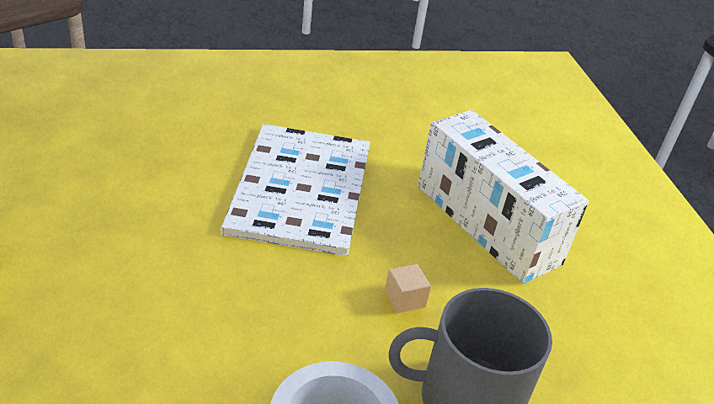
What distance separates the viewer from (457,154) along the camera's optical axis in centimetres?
81.5

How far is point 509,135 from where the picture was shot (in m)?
1.005

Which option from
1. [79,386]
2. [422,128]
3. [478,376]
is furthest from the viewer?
[422,128]

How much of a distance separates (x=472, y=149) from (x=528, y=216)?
0.331 ft

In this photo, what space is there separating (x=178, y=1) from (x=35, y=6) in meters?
1.129

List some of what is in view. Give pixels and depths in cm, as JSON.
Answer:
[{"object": "box", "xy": [500, 194], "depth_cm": 77.6}, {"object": "mug", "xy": [487, 342], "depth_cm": 68.4}, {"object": "book", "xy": [299, 190], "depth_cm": 84.9}, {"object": "block", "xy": [407, 288], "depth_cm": 72.1}]

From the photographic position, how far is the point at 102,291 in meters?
0.716

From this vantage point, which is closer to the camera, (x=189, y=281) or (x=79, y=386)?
(x=79, y=386)

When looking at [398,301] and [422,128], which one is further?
[422,128]

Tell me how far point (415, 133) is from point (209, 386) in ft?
1.524

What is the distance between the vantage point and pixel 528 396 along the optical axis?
614mm

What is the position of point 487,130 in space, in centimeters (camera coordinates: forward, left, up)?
(83.7, -14.6, 8.0)

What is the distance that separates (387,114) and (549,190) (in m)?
0.311

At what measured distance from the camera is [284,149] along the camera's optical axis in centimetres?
90.5

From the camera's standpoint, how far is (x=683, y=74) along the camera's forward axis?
8.679 feet

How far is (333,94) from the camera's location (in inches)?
40.64

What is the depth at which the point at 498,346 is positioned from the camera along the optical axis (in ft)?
2.232

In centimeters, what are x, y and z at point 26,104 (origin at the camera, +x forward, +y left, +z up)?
(93.3, 41.1, 12.1)
